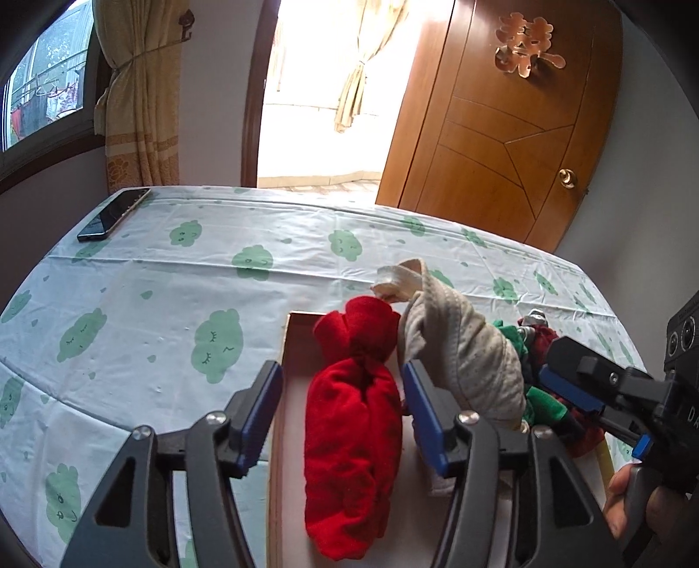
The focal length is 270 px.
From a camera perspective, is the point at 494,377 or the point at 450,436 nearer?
the point at 450,436

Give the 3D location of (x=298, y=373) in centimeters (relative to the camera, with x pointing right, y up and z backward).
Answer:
(-3.3, -5.5, -19.1)

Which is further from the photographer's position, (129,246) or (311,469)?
(129,246)

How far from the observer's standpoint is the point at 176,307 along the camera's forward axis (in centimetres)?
21.5

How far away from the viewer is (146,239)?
0.909 feet

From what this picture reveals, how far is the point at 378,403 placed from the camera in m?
0.126

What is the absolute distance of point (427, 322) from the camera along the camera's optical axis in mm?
130

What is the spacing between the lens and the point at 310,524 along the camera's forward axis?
93 mm

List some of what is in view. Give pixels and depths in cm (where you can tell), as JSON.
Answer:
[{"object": "white cloth", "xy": [175, 284], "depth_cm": 23.4}, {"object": "dark phone", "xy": [115, 215]}, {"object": "bright red roll", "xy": [350, 437], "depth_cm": 11.3}, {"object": "shallow tan drawer", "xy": [286, 345]}, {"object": "wooden door", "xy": [503, 131], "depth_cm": 81.2}]

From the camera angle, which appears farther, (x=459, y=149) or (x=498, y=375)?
(x=459, y=149)

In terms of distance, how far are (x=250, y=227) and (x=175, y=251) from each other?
0.104m

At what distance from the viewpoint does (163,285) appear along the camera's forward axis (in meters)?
0.229

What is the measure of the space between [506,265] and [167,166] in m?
0.971

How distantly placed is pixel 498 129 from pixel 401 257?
1.009m

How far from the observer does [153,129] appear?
1.790 feet

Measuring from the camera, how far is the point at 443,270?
336mm

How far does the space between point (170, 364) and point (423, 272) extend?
7.68 inches

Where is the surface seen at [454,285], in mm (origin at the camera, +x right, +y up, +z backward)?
(139, 17, -317)
